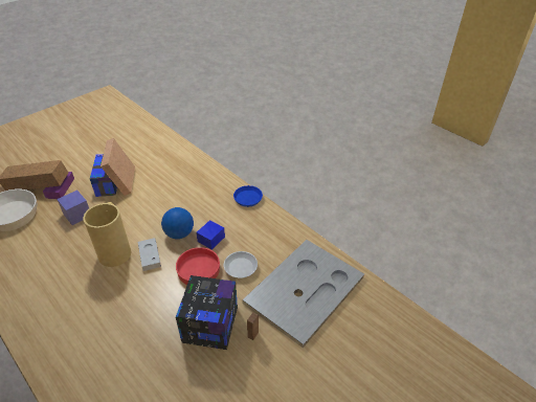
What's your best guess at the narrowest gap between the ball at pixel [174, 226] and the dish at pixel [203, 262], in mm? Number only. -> 35
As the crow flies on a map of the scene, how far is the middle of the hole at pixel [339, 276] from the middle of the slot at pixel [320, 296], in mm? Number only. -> 62
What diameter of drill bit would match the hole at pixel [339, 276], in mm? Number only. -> 32
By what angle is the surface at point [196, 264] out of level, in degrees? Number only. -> 0
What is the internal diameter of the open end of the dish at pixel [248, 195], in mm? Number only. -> 64
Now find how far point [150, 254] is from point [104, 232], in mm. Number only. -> 109
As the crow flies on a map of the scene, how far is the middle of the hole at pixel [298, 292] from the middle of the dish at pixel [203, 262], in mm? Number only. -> 205
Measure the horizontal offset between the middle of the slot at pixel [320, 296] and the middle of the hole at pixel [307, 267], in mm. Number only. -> 73
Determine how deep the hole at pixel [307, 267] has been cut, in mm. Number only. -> 8
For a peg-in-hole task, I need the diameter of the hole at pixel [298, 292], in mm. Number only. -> 17
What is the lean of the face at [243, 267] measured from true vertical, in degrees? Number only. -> 90
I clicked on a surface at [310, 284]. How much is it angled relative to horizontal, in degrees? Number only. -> 0
